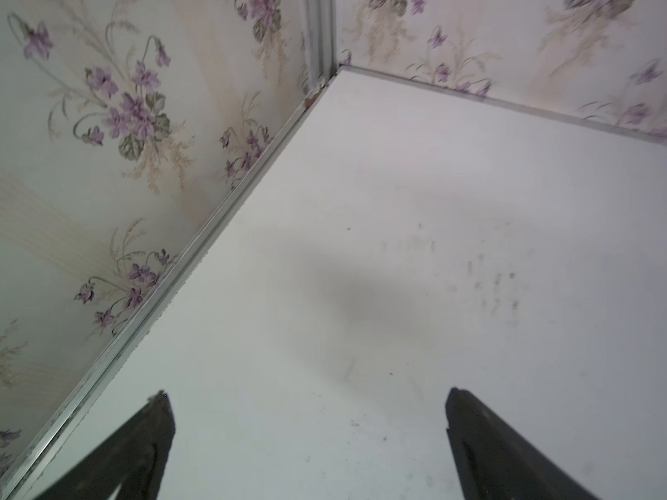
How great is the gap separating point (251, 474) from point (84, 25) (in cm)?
34.8

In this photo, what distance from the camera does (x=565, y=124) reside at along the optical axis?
0.364 m

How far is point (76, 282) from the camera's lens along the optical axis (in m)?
0.257

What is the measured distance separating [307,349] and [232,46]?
33.7cm

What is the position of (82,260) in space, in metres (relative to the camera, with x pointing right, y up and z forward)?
(-0.245, -0.010, 0.255)

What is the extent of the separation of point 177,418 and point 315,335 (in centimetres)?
13.3

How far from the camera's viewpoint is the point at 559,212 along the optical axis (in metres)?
0.307

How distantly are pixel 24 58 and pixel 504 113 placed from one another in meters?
0.479

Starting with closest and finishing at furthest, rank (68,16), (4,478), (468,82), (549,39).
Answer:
(68,16) → (4,478) → (549,39) → (468,82)

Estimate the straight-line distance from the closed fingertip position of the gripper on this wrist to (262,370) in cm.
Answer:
16.7

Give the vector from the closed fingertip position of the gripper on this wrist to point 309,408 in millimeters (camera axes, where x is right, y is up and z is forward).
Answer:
(-14, -72, 134)

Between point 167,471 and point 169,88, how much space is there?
32.7 centimetres

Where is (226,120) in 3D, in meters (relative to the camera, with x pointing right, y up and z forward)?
(-0.141, 0.160, 0.357)

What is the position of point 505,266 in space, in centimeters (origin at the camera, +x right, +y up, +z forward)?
(16.3, -1.5, 28.0)

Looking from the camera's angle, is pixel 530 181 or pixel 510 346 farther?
pixel 530 181

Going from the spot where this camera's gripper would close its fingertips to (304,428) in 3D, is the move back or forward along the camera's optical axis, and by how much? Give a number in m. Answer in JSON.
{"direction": "forward", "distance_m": 0.128}

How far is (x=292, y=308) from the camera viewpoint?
0.269m

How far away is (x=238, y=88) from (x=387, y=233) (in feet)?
0.860

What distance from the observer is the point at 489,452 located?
7.7cm

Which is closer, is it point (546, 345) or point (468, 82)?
point (546, 345)

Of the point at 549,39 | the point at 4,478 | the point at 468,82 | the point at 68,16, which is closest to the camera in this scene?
the point at 68,16

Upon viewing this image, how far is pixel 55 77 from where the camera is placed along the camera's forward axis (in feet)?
0.643

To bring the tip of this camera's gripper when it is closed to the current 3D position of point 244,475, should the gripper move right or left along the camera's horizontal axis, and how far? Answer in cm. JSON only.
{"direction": "left", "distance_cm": 6.2}

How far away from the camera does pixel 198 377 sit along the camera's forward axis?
0.243m

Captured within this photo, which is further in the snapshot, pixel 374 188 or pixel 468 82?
pixel 468 82

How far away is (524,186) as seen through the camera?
32.4 centimetres

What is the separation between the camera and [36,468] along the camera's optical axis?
0.756 ft
